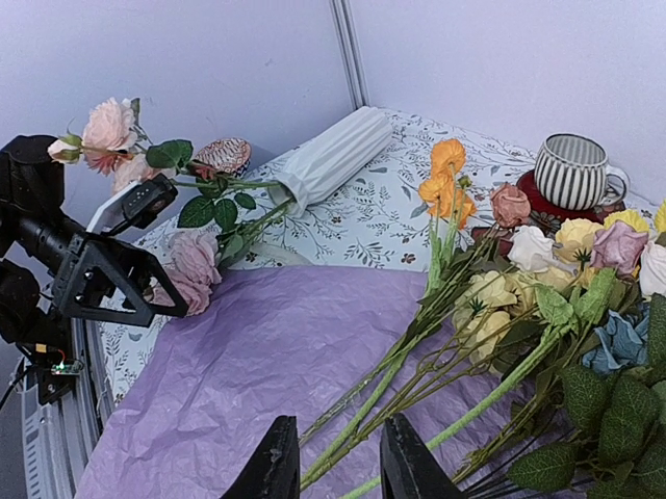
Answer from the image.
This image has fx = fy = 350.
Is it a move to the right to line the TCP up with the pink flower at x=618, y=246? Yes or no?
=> yes
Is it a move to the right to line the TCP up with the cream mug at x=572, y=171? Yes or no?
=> yes
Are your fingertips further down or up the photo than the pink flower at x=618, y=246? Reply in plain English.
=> The fingertips are further down in the photo.
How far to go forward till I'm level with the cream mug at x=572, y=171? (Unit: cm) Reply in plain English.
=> Counting only the direction the gripper points, the cream mug at x=572, y=171 is ahead of the jaw tips by 28 centimetres.
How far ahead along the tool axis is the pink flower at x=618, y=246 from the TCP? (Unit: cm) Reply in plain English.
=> For the fingertips to be even with the pink flower at x=618, y=246, the arm must advance 13 centimetres.
